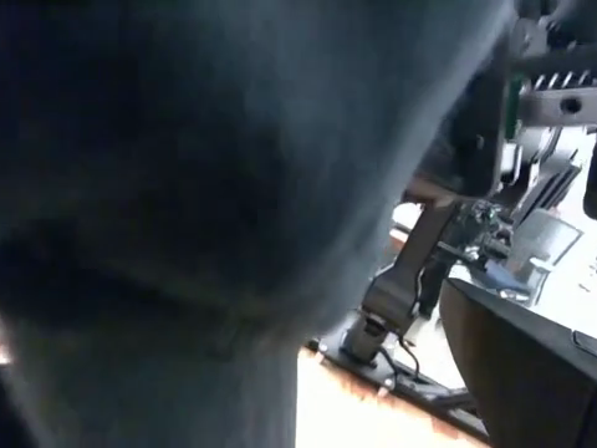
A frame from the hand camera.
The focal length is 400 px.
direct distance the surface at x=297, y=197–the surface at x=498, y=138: 9.1 cm
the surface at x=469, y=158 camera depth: 13.1 cm
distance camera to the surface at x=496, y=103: 12.3 cm
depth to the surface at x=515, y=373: 7.8 cm
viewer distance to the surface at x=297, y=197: 6.3 cm
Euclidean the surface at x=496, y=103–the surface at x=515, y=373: 8.2 cm
